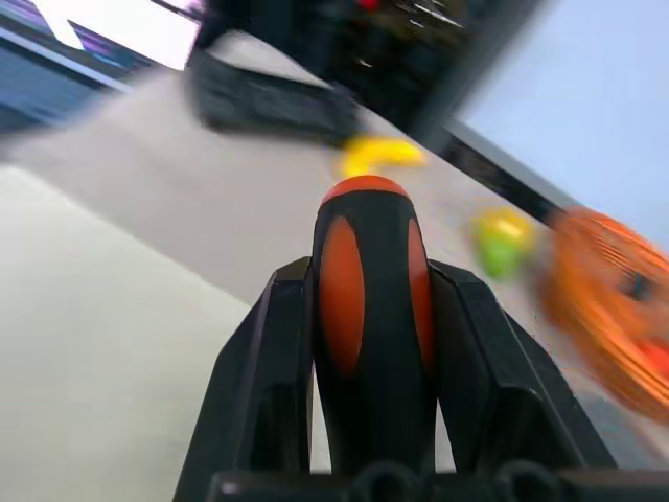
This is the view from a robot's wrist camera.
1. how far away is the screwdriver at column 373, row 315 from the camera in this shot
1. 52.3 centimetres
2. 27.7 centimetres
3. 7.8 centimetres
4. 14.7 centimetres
3. 7.8 centimetres
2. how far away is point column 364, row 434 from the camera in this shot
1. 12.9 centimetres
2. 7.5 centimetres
2. 7.5 centimetres
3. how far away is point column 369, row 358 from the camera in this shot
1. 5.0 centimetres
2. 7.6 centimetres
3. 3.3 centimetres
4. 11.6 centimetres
2. 7.6 centimetres
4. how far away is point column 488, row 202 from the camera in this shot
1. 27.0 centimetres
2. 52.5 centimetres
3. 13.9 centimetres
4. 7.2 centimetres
2. 52.5 centimetres
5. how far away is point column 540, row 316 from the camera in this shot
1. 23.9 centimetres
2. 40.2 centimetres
2. 40.2 centimetres
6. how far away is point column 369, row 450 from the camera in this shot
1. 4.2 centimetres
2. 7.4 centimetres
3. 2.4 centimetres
2. 7.4 centimetres
